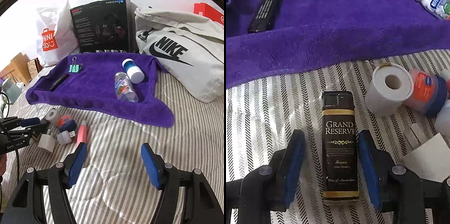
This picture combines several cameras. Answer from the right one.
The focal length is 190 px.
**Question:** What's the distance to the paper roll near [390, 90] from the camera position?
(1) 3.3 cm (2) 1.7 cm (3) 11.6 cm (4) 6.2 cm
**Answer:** 3

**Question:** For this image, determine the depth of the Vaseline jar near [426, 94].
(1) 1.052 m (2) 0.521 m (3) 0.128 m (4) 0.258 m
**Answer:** 3

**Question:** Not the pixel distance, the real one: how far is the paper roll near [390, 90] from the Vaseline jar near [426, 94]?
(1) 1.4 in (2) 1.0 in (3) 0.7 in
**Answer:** 1

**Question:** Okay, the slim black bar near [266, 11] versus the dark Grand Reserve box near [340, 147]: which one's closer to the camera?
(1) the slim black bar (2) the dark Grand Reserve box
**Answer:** 2

